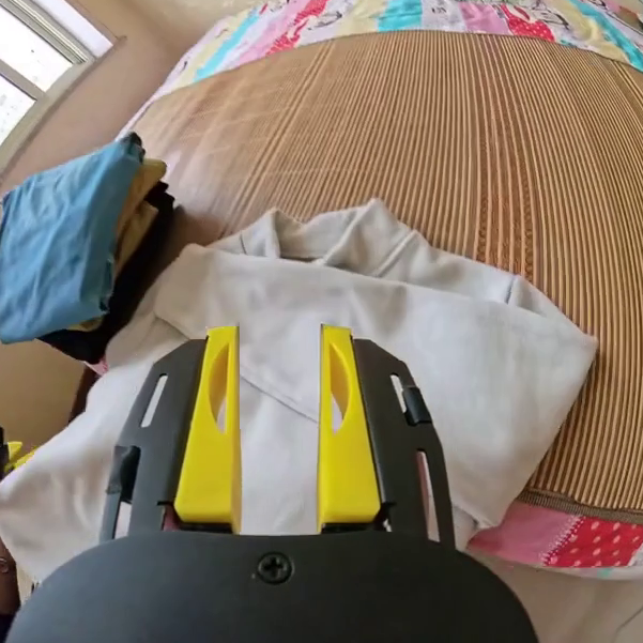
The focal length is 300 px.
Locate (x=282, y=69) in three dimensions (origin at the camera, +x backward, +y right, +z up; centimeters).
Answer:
(-56.8, -6.7, 60.1)

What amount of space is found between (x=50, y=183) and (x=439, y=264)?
0.56 m

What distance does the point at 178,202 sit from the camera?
0.49 m

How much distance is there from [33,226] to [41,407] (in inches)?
52.45

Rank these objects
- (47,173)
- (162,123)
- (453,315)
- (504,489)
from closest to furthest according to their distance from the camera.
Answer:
(504,489) → (453,315) → (47,173) → (162,123)

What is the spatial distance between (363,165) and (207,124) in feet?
1.49

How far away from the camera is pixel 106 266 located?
0.975 ft

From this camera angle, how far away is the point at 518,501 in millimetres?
191

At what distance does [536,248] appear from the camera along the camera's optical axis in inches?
10.47

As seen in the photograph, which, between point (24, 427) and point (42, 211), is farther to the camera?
point (24, 427)

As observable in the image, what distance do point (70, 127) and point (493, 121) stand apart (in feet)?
5.42

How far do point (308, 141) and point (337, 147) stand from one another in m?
0.06

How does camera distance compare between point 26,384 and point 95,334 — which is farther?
point 26,384

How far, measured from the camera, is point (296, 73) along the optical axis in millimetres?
537

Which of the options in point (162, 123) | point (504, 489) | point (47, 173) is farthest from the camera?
point (162, 123)

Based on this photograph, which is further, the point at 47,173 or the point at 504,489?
the point at 47,173

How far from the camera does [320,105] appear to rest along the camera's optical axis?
0.46 metres

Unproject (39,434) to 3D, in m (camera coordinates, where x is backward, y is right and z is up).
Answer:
(-1.004, -1.419, -0.570)

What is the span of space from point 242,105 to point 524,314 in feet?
2.19

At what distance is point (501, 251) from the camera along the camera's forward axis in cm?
27.6

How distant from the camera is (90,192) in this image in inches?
11.53

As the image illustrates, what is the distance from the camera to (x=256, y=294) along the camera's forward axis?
11.75 inches

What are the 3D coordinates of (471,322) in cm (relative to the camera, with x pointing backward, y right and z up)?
(-22.1, 11.7, 0.0)
